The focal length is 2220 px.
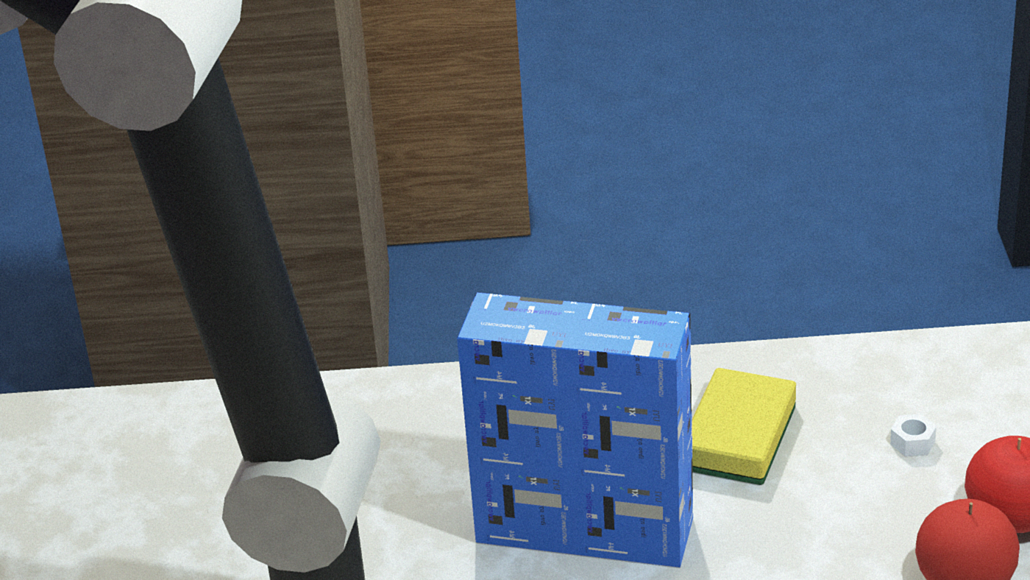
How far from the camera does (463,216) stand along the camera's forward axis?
3.17 meters

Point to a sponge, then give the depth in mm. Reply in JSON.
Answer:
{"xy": [741, 425], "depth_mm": 1809}

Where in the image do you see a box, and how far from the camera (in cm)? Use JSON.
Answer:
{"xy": [579, 427], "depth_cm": 165.7}

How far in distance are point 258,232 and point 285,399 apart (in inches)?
4.93

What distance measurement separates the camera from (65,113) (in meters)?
2.51

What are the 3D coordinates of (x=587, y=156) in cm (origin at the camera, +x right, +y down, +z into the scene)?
(11.0, -20.2, 335.8)

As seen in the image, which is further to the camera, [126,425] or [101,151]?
[101,151]

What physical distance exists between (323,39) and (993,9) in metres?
1.55

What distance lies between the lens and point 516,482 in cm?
170.5

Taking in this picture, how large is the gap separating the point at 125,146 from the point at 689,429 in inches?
41.70

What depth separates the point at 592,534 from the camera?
1.72m

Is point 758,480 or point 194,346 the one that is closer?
point 758,480

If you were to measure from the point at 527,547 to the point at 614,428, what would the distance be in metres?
0.15

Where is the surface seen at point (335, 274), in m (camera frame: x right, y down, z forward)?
(-0.215, -0.019, 2.657)

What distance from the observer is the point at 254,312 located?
1.44 m

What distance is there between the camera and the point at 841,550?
1.72 metres

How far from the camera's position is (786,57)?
11.683 ft

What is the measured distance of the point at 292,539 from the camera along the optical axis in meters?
1.53

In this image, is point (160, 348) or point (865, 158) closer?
point (160, 348)
